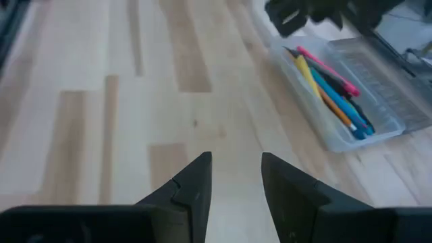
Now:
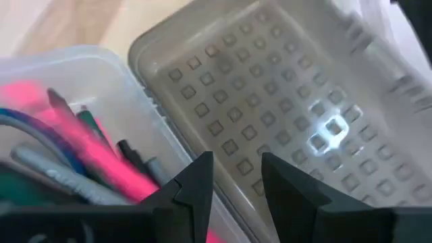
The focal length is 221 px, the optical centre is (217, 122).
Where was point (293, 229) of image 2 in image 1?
on the gripper
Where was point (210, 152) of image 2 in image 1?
on the gripper
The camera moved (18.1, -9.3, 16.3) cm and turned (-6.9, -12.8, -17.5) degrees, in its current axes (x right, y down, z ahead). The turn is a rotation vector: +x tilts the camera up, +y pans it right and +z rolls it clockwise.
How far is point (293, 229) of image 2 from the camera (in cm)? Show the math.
Match in image 1: it moves with the camera, so can't triangulate
Depth by eye: about 7.1 cm
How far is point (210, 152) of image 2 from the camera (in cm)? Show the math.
Match in image 1: it moves with the camera, so can't triangulate
Depth by eye: about 10.5 cm
